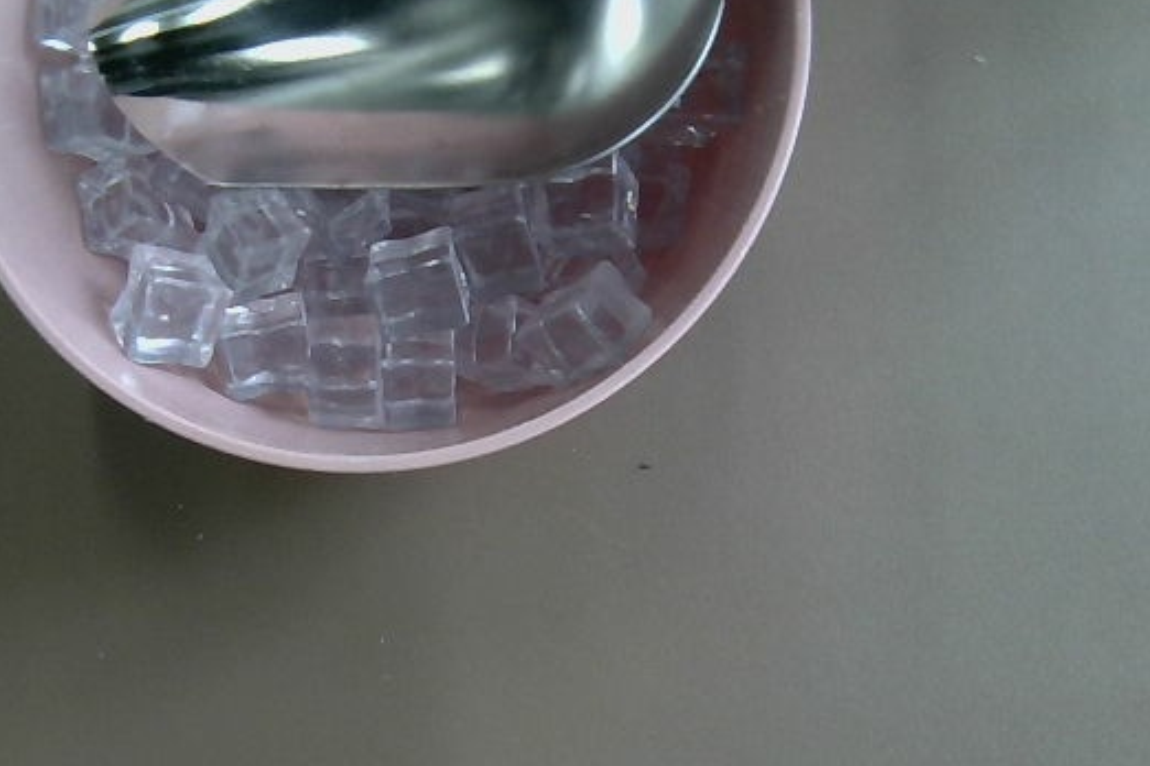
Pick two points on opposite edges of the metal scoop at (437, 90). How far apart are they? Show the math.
Real size ≈ 13.6 cm
Edges: (106, 90), (681, 90)
Size in pixels = 681 − 106 = 575 px
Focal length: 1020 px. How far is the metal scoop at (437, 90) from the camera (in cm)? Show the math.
Distance = focal length × real size / size in pixels = 1020 × 13.6 / 575 = 24.1 cm
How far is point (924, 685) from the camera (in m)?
0.31
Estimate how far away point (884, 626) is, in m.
0.31
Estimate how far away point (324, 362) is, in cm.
27.6
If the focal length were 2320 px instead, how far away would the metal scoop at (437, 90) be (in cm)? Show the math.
Distance = focal length × real size / size in pixels = 2320 × 13.6 / 575 = 54.9 cm
